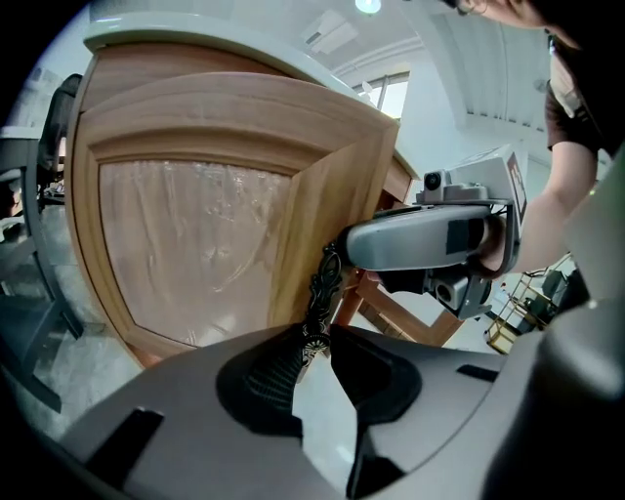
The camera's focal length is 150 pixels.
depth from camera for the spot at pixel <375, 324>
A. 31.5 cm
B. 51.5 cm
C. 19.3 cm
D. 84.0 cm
D
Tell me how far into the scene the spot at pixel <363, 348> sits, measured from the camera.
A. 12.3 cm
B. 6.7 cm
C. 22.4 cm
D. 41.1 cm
B
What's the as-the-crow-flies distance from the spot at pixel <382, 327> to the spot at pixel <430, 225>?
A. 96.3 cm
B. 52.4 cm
A
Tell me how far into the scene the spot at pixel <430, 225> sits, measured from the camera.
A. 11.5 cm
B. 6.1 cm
B
